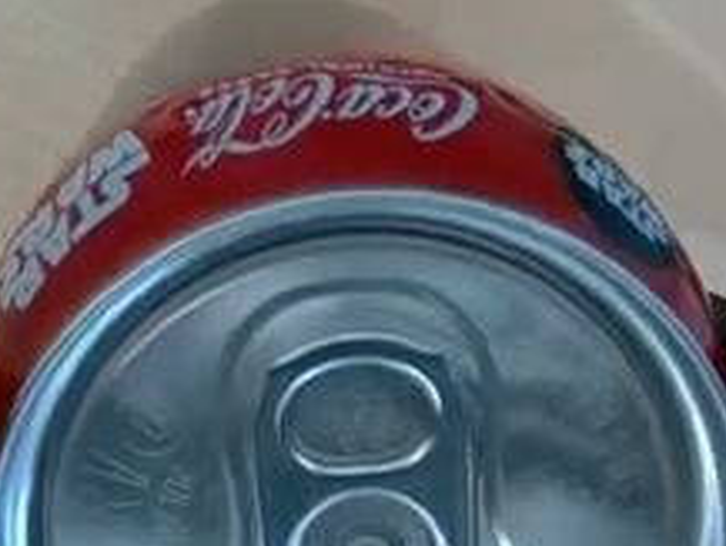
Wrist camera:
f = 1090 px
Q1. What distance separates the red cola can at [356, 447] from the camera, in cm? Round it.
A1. Depth: 8 cm.

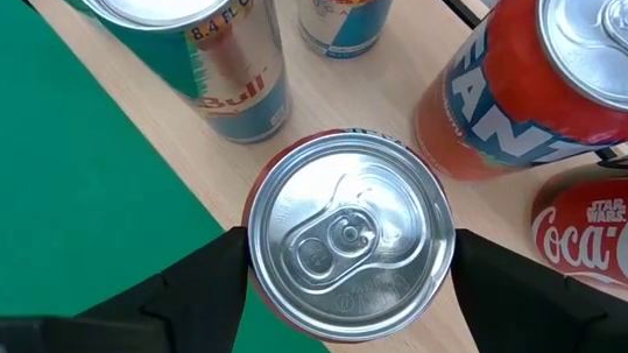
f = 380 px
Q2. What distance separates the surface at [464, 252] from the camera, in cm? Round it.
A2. Depth: 10 cm.

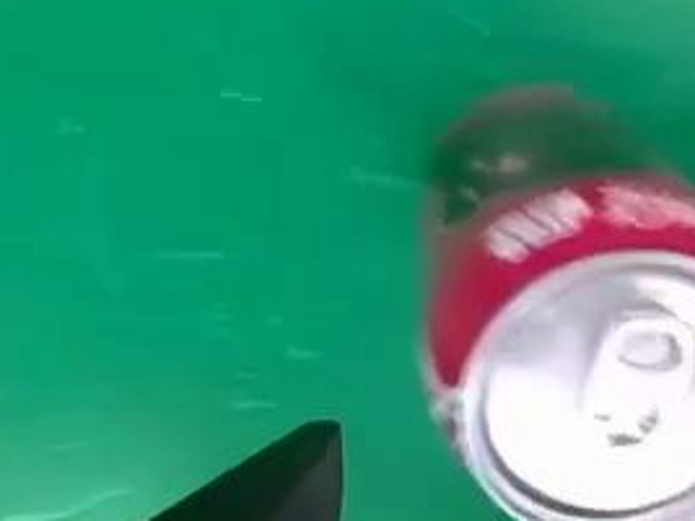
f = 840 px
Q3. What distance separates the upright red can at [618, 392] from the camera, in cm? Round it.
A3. Depth: 12 cm.

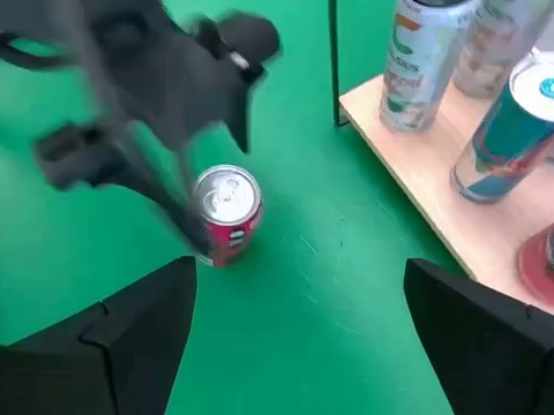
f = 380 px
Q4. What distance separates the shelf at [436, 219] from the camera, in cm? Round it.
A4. Depth: 36 cm.

